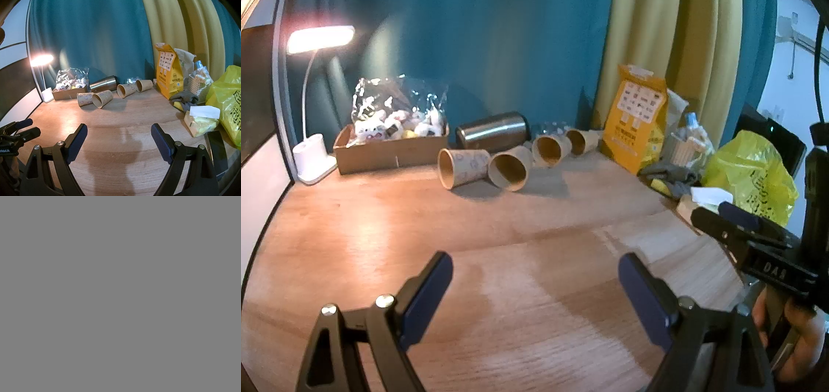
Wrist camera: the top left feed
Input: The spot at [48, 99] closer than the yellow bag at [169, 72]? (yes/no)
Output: no
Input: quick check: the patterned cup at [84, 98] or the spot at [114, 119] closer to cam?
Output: the spot at [114, 119]
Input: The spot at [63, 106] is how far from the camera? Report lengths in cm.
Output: 45.9 centimetres
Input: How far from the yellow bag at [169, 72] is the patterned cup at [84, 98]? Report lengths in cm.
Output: 39.8 centimetres
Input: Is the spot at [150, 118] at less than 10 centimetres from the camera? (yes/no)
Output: no
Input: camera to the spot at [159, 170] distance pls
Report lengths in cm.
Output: 15.8 centimetres
